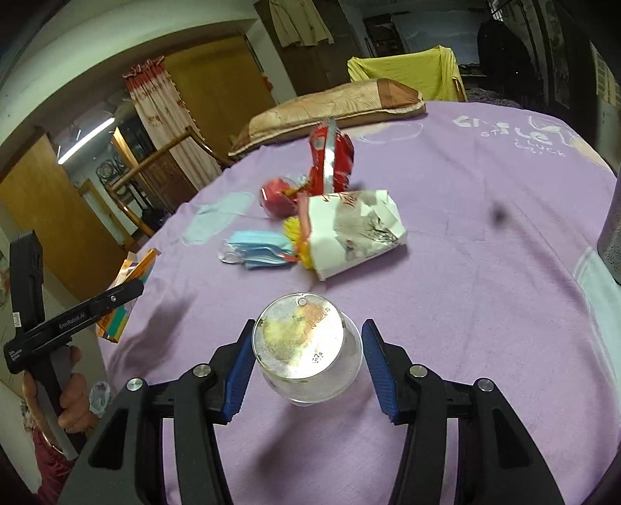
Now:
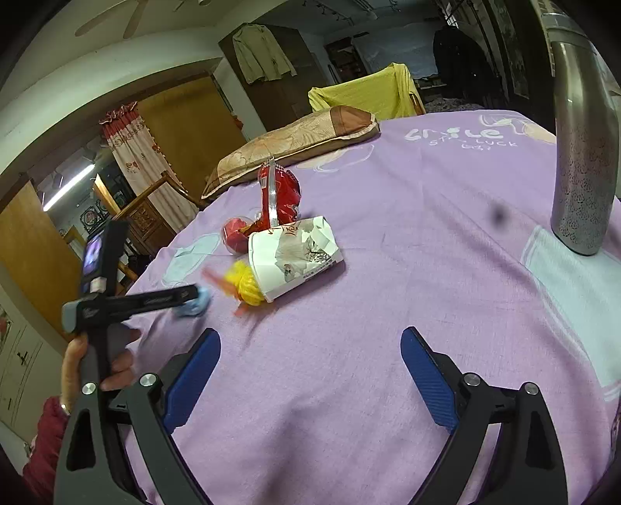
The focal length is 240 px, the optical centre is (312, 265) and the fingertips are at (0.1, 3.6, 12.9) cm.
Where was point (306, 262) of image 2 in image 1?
[369, 240]
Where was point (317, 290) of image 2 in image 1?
[375, 272]
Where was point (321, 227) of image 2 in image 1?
[386, 203]
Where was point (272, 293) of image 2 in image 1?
[327, 272]
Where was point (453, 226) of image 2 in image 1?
[516, 227]
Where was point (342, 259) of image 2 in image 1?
[405, 242]
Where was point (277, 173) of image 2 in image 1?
[335, 135]
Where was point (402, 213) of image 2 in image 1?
[462, 201]
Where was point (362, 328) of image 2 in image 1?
[428, 322]
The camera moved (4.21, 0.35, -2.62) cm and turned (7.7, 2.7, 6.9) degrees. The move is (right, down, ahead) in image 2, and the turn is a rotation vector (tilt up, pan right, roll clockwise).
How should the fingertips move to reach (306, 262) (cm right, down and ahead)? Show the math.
Same point in image 1: (369, 240)
Lens distortion: small
With the camera's turn undone = (369, 240) rotated by (-7.7, -2.7, -6.9) degrees = (355, 266)
Parallax in x = 355 - 306 = 49 px
Pixels from centre = 355 - 312 = 43 px
Depth = (focal length * move right - pixels from centre * move ahead) / parallax = (240 * 4.21 - 43 * (-2.62)) / 49 = (1010.4 - (-112.66)) / 49 = 1123.06 / 49 = 22.9 cm
Right of the camera = (x - centre x) * depth / focal length = (306 - 312) * 22.9 / 240 = -0.6 cm
Down from the camera = (y - centre y) * depth / focal length = (262 - 265) * 22.9 / 240 = -0.3 cm
From the fingertips = (right, down, depth) - fingertips = (-0.6, -0.3, 22.9) - (0.1, 3.6, 12.9) = (-0.7, -3.9, 10.0) cm
Between the fingers? no
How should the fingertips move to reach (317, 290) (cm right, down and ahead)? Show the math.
Same point in image 1: (375, 272)
Lens distortion: small
With the camera's turn undone = (375, 272) rotated by (-7.7, -2.7, -6.9) degrees = (366, 297)
Parallax in x = 366 - 317 = 49 px
Pixels from centre = 366 - 312 = 54 px
Depth = (focal length * move right - pixels from centre * move ahead) / parallax = (240 * 4.21 - 54 * (-2.62)) / 49 = (1010.4 - (-141.48)) / 49 = 1151.88 / 49 = 23.5 cm
Right of the camera = (x - centre x) * depth / focal length = (317 - 312) * 23.5 / 240 = 0.5 cm
Down from the camera = (y - centre y) * depth / focal length = (290 - 265) * 23.5 / 240 = 2.4 cm
From the fingertips = (right, down, depth) - fingertips = (0.5, 2.4, 23.5) - (0.1, 3.6, 12.9) = (0.4, -1.2, 10.6) cm
Between the fingers? no
